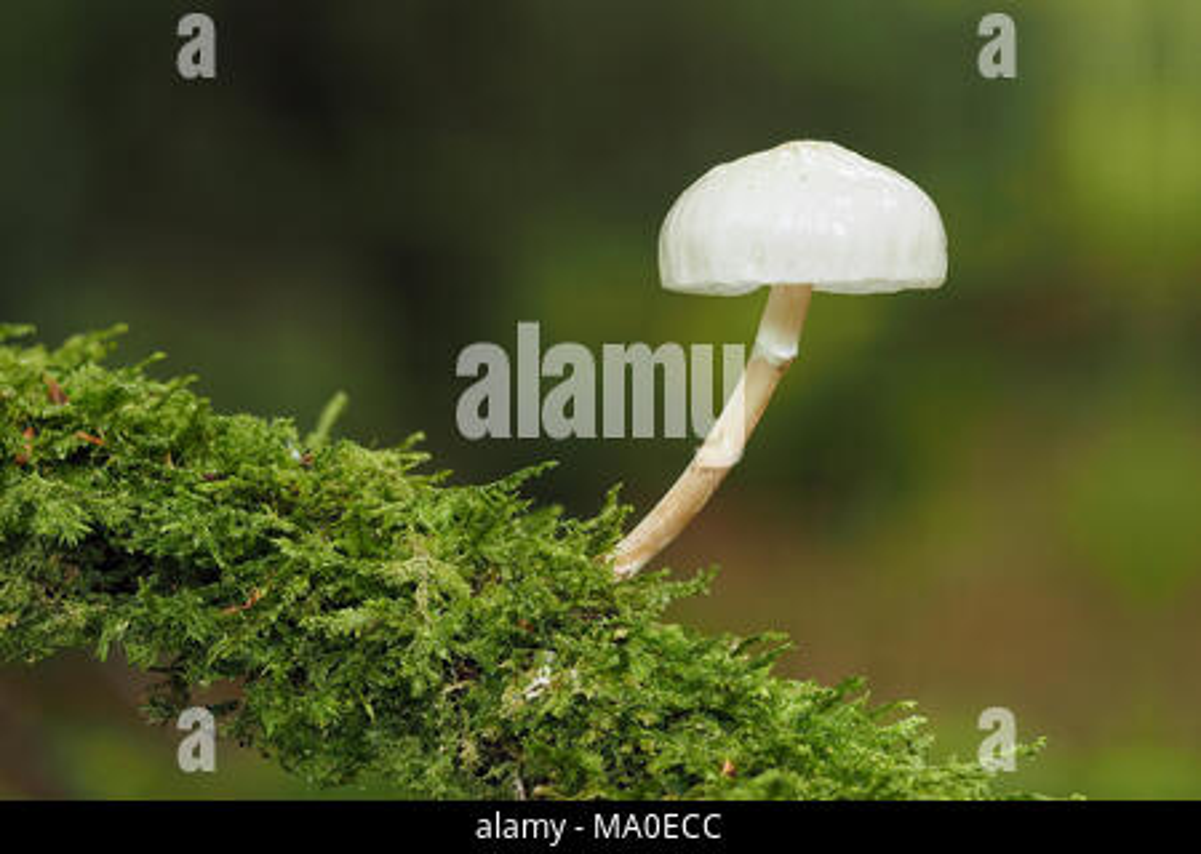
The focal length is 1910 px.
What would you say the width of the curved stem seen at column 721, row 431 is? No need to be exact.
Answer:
About 4 millimetres
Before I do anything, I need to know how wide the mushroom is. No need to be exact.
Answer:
About 28 millimetres
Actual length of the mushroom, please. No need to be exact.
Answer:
About 49 millimetres
